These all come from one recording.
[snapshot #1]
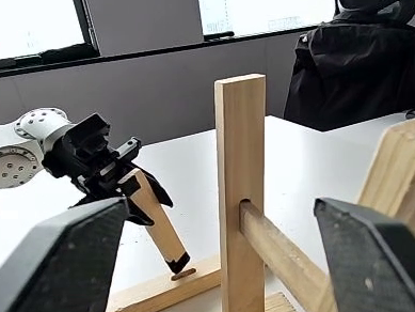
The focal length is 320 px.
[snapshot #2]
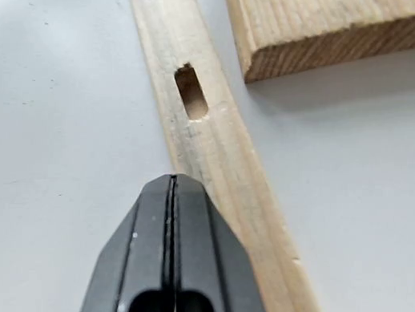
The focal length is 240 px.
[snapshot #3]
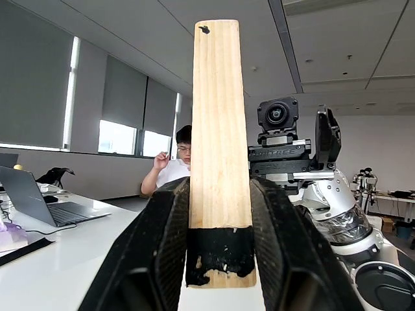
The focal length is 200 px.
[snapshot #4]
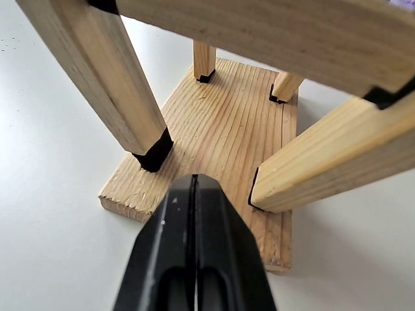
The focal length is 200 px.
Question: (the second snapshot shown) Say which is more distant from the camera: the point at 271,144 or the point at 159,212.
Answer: the point at 271,144

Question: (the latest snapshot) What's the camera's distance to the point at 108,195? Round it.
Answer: approx. 13 cm

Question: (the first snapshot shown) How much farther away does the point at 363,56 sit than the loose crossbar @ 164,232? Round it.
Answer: approx. 55 cm

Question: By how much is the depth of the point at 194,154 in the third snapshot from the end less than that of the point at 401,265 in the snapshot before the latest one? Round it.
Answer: 11 cm

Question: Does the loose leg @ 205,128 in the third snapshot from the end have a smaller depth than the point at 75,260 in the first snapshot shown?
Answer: no

